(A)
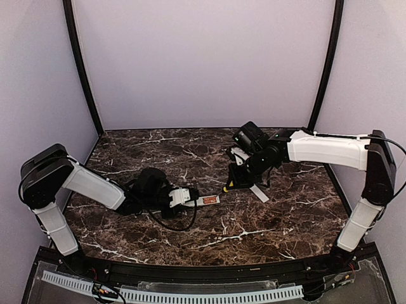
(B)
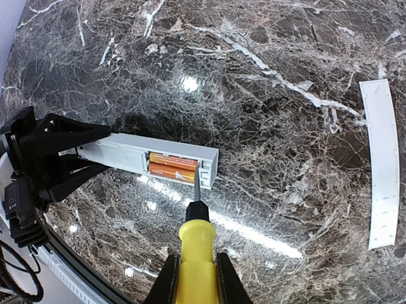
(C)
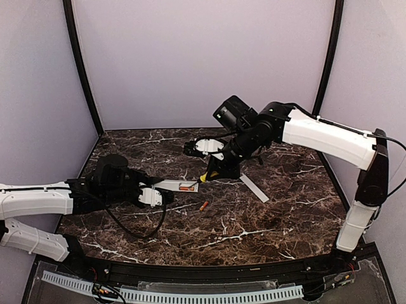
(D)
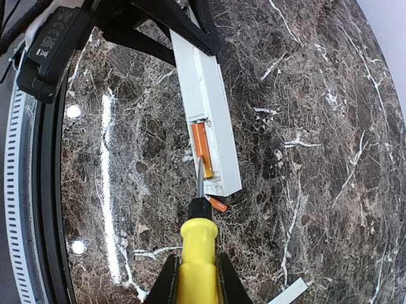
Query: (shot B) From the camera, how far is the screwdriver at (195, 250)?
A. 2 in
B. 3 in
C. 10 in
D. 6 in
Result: B
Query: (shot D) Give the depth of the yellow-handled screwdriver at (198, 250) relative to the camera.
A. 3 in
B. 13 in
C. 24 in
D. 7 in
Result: A
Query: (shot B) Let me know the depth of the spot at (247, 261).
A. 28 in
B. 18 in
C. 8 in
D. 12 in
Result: C
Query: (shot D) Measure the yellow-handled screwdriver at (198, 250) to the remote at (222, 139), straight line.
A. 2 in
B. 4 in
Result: B
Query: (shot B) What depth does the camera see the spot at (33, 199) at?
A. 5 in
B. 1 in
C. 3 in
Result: A
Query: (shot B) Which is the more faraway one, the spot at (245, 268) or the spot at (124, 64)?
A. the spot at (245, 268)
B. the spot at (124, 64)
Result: B
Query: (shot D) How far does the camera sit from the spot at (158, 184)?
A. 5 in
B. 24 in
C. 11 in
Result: C
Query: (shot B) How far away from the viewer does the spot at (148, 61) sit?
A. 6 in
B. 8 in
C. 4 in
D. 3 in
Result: B
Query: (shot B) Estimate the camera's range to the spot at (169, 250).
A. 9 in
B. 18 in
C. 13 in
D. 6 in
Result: A
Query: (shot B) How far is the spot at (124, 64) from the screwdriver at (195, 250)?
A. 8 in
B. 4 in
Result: A
